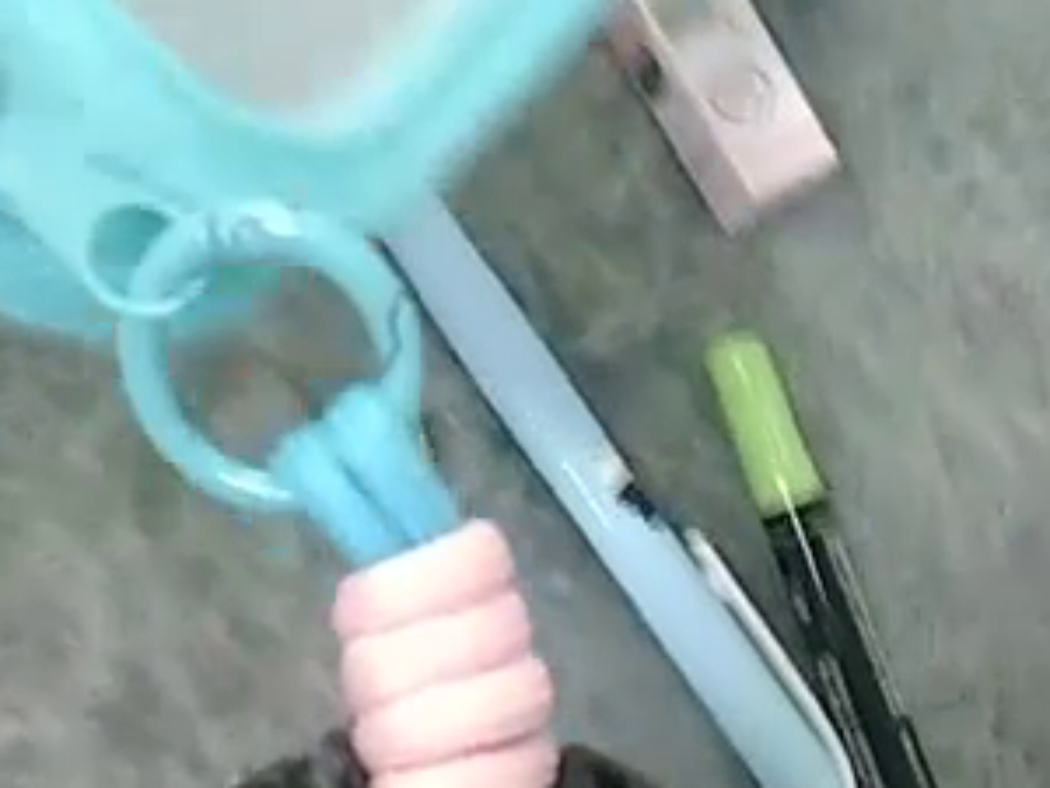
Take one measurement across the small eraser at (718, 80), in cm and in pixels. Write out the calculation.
True span ≈ 2.1 cm
Endpoints: (656, 116), (777, 46)
Span in the image = sqrt((777 - 656)^2 + (116 - 46)^2) = 140 px
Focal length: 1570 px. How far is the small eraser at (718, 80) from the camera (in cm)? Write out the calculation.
Distance = focal length * true span / span in the image = 1570 * 2.1 / 140 = 23.6 cm
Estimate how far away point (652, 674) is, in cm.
23.1
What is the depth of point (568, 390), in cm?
22.8
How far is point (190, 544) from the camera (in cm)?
22.2
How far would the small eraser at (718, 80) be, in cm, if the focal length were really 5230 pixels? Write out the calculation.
Distance = focal length * true span / span in the image = 5230 * 2.1 / 140 = 78.5 cm
